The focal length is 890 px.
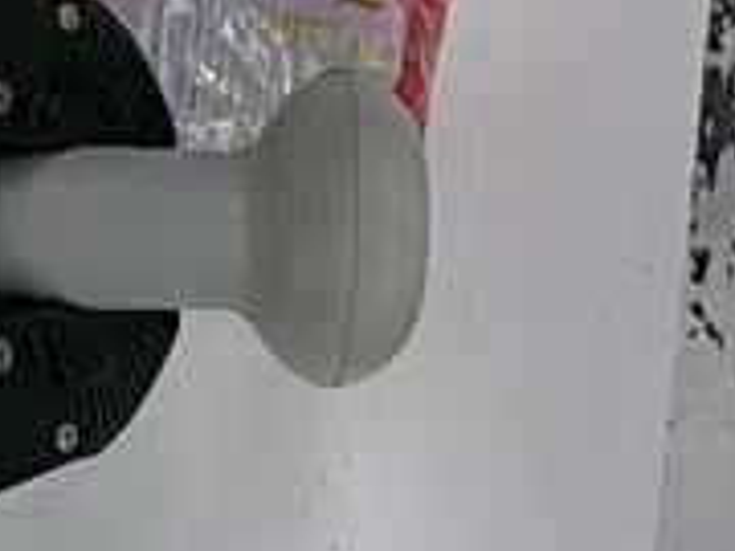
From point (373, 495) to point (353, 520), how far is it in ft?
0.044

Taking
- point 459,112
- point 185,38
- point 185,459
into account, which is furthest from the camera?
point 459,112

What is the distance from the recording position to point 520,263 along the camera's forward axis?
1.399 ft

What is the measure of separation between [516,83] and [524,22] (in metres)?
0.031

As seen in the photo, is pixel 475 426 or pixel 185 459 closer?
pixel 185 459

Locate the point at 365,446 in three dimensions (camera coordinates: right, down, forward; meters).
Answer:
(0.000, 0.072, 0.383)

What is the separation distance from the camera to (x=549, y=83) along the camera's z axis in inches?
16.95

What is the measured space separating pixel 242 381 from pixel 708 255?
157.4cm

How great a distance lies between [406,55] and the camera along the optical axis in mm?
333

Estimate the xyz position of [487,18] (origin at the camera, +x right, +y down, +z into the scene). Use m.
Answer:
(0.057, -0.121, 0.407)

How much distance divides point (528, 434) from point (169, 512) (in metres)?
0.181

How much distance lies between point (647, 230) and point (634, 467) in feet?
0.430

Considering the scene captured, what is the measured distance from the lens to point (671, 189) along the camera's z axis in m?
0.489

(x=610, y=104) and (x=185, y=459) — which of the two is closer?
(x=185, y=459)

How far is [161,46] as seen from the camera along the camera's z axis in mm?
272

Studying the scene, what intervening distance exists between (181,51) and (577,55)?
236 millimetres

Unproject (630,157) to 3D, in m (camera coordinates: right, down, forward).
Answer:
(0.143, -0.064, 0.468)

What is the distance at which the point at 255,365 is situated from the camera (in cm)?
35.3

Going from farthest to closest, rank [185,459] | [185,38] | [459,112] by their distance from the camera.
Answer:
[459,112], [185,459], [185,38]

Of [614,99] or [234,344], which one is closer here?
[234,344]

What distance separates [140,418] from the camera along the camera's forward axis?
12.98 inches

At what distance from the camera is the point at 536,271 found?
43.3 centimetres

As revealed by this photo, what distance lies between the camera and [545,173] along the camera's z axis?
43.3 centimetres
